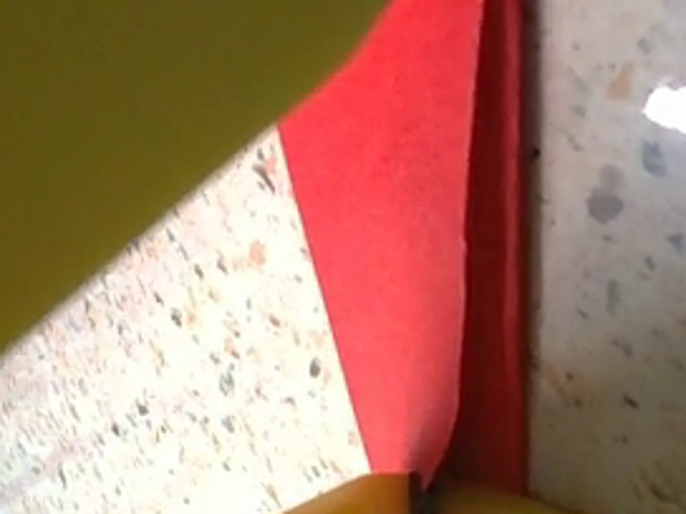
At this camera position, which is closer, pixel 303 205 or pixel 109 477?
pixel 303 205

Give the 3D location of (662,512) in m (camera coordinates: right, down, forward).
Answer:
(0.024, 0.019, 0.075)

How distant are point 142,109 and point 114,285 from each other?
129 millimetres

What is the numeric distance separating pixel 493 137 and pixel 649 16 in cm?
1.6

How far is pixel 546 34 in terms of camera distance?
0.221ft

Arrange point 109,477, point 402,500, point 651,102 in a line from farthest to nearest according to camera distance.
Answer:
point 109,477 > point 402,500 > point 651,102

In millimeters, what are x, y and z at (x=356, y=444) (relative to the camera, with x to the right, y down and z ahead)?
(2, 20, 110)

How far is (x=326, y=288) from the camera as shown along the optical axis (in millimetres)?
98

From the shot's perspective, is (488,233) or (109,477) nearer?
(488,233)

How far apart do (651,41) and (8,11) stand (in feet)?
0.150

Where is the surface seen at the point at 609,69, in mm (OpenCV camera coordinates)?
(18, -12, 64)

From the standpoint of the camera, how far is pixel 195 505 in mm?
158

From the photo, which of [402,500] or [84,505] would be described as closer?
[402,500]

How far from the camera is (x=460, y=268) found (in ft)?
0.261

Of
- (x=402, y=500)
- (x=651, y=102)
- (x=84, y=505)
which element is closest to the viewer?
(x=651, y=102)

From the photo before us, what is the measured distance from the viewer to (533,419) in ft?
0.274

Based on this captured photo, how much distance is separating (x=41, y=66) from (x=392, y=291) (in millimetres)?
64

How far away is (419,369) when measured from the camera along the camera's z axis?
3.50 inches

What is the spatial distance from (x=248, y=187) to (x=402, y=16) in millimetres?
39

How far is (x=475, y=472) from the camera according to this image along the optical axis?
3.49 inches

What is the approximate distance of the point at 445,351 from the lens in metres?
0.085

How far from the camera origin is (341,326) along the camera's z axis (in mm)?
98
